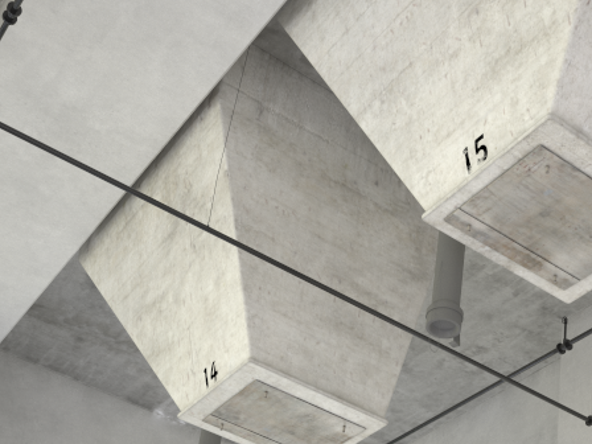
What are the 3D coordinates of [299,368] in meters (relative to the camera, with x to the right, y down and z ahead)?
(0.01, 1.04, 8.44)

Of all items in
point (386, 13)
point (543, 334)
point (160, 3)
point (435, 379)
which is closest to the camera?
point (386, 13)

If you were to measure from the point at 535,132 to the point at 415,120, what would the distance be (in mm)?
1107

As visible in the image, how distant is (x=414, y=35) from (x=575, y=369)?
5.10 metres

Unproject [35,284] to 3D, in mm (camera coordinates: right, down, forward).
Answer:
(-2474, 620, 11526)

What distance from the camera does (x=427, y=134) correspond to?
7.13 metres

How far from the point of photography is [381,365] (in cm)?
888

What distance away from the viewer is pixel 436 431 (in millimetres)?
13959

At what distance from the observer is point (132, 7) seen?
870cm

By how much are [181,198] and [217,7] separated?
1.65 meters

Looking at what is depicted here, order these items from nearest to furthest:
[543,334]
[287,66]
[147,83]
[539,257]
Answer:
[539,257]
[147,83]
[287,66]
[543,334]

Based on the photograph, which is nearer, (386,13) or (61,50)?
(386,13)

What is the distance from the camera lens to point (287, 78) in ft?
32.2

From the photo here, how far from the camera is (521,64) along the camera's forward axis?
6523 mm

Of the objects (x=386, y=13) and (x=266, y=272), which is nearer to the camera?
(x=386, y=13)

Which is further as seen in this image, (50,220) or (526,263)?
(50,220)

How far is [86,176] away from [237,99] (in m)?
1.60

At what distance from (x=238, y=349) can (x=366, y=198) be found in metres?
1.93

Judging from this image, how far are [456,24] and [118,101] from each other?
10.7 ft

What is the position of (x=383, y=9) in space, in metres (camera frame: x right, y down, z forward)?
(0.56, -1.29, 7.74)

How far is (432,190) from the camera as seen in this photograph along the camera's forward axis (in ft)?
22.9

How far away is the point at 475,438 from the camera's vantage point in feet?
43.2

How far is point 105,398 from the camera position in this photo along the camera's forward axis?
1443cm
